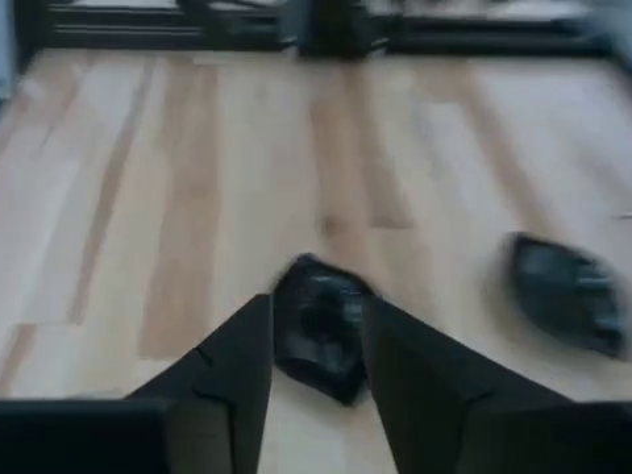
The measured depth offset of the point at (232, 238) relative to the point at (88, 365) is eight centimetres.
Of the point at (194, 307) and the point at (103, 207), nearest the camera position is the point at (194, 307).
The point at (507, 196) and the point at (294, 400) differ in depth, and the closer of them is the point at (294, 400).
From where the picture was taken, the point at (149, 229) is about thirty-five centimetres away.
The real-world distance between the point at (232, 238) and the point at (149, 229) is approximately seven centimetres.
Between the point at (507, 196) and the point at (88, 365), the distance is thirty-seven centimetres.
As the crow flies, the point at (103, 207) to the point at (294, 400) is twenty-three centimetres.
